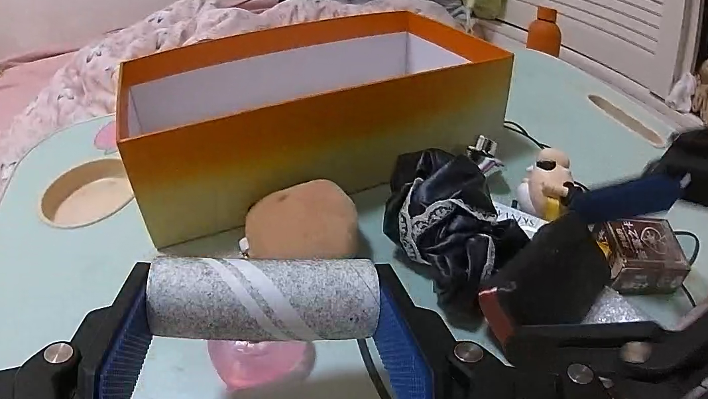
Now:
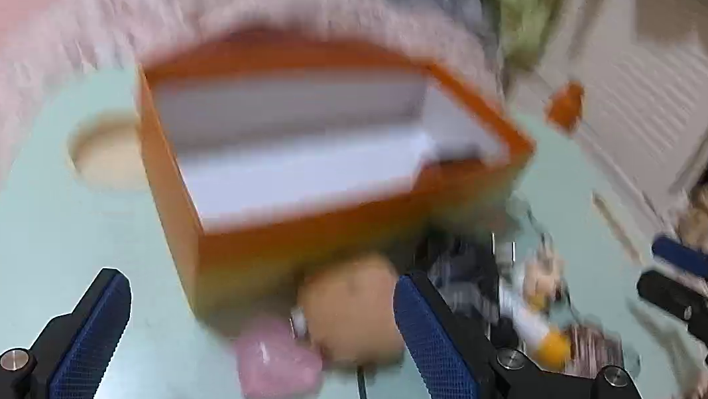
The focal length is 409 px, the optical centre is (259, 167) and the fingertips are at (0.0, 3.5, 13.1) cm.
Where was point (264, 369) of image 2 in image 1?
[243, 356]
